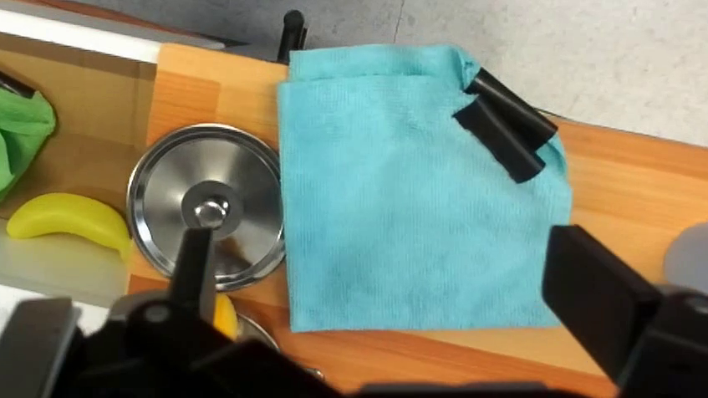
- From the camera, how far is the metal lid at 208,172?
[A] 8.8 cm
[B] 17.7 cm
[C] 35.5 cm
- [C]
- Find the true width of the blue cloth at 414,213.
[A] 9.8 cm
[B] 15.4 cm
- [B]
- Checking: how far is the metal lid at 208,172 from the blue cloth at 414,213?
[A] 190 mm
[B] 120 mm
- [B]
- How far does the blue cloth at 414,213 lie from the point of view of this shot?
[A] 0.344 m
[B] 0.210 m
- [A]
